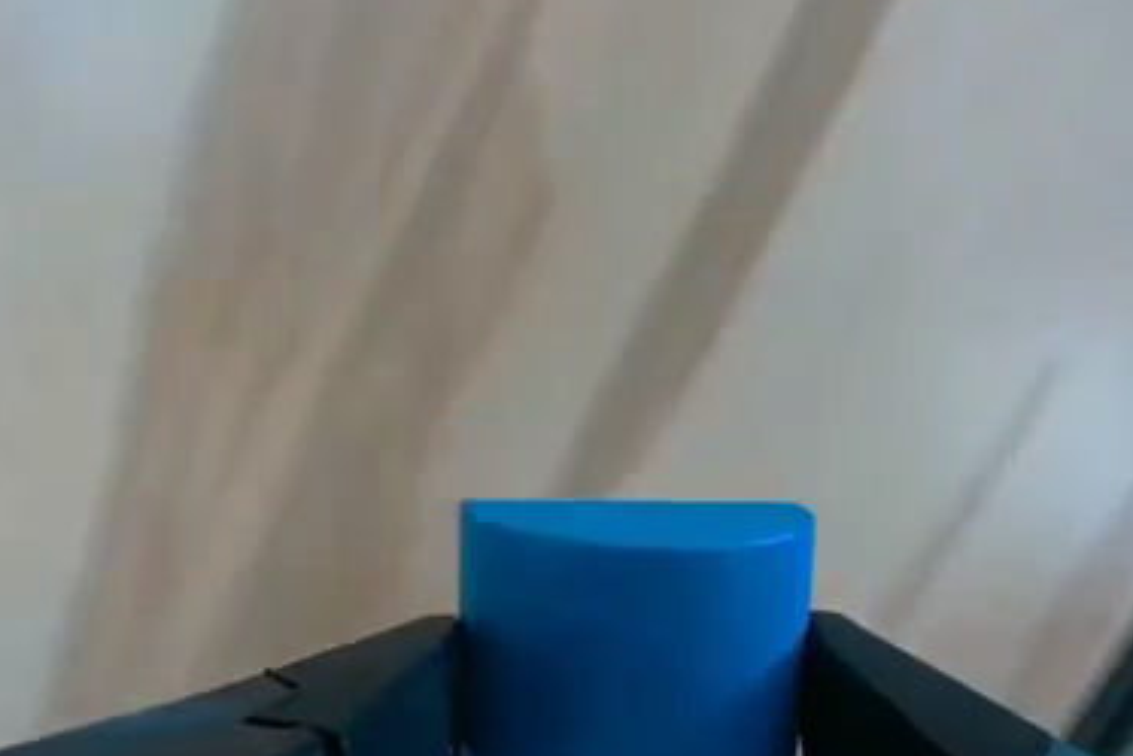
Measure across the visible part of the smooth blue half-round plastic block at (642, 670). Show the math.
Actual span ≈ 3.3 cm
Opposite edges: (466, 670), (797, 670)
Span in the image = 797 − 466 = 331 px
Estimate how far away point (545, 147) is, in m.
0.181
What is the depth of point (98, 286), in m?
0.179
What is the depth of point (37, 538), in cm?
19.2
